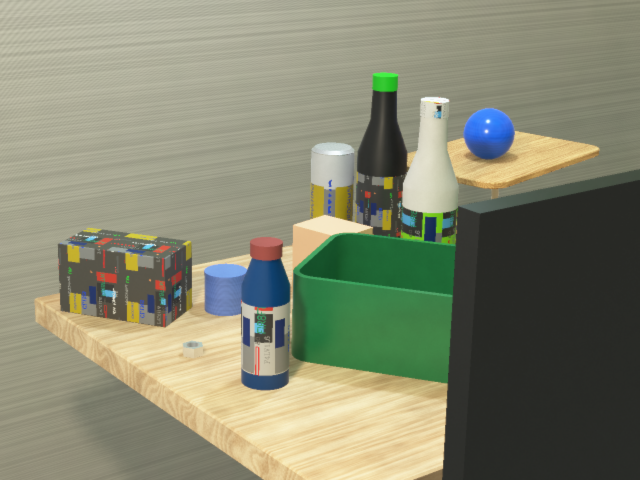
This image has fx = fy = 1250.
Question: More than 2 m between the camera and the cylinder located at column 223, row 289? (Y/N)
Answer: N

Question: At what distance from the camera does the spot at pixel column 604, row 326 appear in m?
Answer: Around 0.89 m

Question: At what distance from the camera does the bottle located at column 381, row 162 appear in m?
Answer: Around 1.47 m

